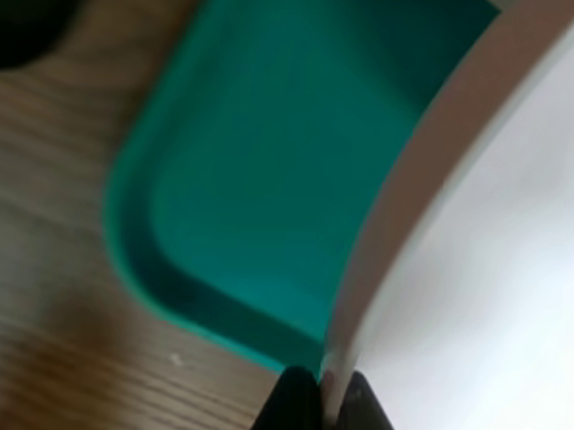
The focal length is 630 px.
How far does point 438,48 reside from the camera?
230mm

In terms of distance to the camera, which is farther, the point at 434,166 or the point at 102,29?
the point at 102,29

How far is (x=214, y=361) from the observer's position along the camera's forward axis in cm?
26.5

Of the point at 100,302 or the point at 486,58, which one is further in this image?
the point at 100,302

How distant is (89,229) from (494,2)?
17.3 cm

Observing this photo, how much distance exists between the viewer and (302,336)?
0.261 m

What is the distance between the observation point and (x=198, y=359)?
0.864 feet

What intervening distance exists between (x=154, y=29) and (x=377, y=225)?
0.528ft

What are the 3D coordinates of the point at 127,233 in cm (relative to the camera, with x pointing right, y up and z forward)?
(-5.8, -0.6, 23.5)

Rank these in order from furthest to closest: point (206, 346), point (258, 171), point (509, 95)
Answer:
point (206, 346) → point (258, 171) → point (509, 95)

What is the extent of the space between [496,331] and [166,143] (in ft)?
0.499

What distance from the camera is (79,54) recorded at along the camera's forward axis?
215 millimetres

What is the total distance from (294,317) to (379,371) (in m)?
0.161

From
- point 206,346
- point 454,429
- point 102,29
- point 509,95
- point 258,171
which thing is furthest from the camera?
point 206,346

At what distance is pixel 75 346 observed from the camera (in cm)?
25.4

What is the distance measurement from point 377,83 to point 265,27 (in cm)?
4.6

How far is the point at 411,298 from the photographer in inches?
3.68

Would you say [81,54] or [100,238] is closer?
[81,54]

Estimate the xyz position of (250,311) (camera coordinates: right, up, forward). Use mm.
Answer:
(-14, -38, 255)

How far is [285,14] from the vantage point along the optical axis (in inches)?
8.57

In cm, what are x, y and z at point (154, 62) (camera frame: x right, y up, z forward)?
(-4.6, 5.4, 21.9)

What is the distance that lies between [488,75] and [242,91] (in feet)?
0.543

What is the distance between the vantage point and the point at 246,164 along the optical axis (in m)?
0.235
